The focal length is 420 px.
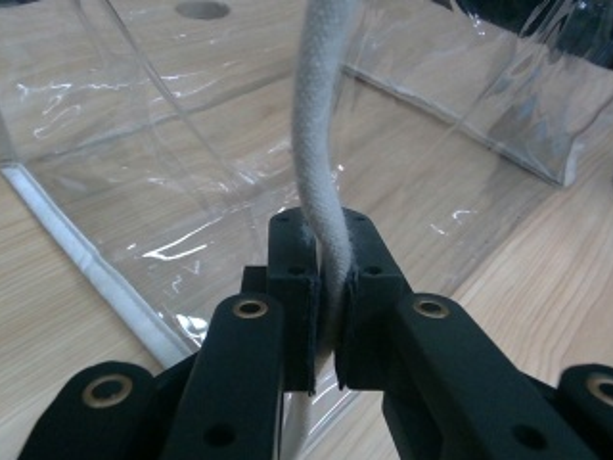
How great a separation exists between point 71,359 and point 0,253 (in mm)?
66

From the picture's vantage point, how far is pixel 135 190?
0.696 feet

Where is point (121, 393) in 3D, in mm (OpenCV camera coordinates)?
(-26, 23, 57)

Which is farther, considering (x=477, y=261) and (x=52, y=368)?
(x=477, y=261)

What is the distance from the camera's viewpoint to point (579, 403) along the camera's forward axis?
0.188ft

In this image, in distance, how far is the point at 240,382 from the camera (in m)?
0.056

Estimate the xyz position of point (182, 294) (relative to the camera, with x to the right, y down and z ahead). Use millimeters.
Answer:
(-53, 27, 174)

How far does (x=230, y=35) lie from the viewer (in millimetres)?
355

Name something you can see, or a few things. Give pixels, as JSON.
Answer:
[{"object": "white rope strap", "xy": [318, 173]}]

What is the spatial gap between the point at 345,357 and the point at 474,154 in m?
0.229

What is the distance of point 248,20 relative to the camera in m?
0.381

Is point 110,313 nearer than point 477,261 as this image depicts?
Yes

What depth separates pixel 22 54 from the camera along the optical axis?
290mm

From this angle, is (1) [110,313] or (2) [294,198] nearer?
(1) [110,313]

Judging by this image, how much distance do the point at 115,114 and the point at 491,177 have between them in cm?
23.7

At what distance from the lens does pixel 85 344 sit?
0.153 m

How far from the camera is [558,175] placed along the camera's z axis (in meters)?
0.270

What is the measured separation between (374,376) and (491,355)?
0.028 metres
